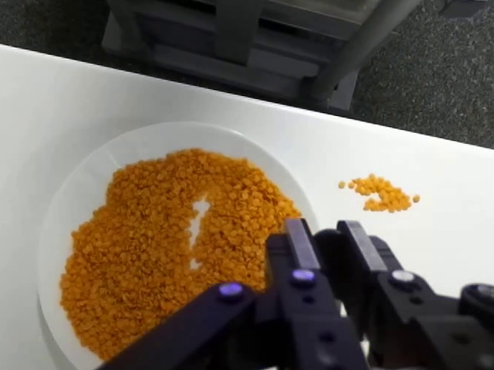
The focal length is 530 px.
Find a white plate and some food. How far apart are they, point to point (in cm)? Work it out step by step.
White plate: pixel (157, 139), depth ≈ 34.6 cm
Food: pixel (131, 280), depth ≈ 33.8 cm
Gap in the image plane ≈ 9.1 cm
Depth gap = 34.6 - 33.8 = 0.8 cm
Straight-line distance = sqrt(gap in the image plane^2 + depth gap^2) = sqrt(9.1^2 + 0.8^2) = 9.1 cm
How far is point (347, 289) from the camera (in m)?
0.15
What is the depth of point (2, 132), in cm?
35.9
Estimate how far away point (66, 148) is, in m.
0.36
